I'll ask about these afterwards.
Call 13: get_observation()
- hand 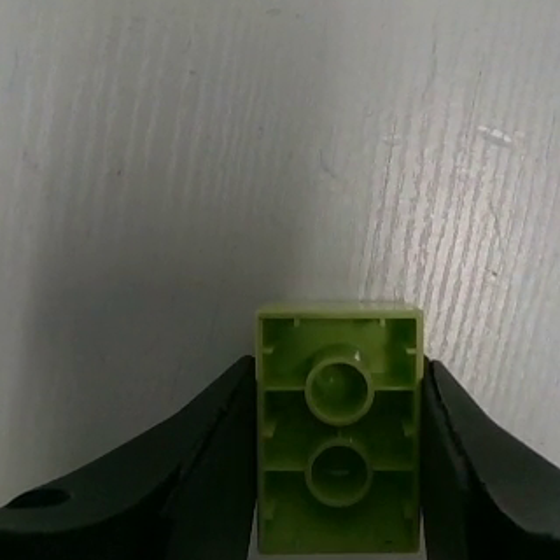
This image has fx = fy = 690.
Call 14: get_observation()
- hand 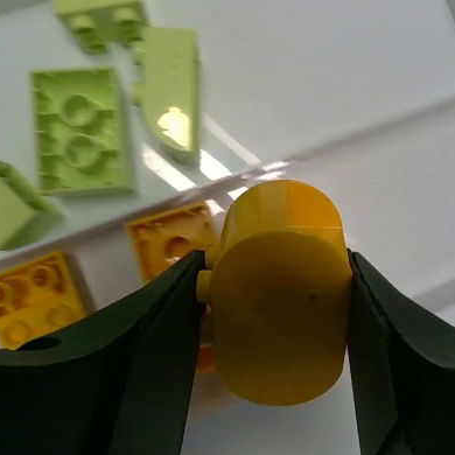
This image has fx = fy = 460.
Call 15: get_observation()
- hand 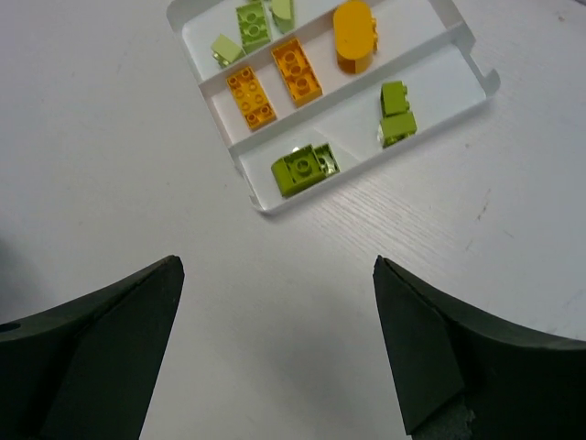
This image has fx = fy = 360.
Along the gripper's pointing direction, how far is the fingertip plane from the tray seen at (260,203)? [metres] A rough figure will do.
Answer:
Still 0.18 m.
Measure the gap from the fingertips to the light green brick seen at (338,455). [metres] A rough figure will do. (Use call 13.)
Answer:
Close to 0.02 m.
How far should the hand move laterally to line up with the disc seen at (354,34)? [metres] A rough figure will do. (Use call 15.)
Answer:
0.07 m to the right, approximately.
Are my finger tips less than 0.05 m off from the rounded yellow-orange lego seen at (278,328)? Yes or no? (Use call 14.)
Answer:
Yes
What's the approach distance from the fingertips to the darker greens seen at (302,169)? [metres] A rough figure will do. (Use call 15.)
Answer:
Looks like 0.19 m.
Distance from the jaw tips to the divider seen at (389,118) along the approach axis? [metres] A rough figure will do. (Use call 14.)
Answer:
Roughly 0.09 m.
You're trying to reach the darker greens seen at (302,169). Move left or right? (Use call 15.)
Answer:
Should be right.
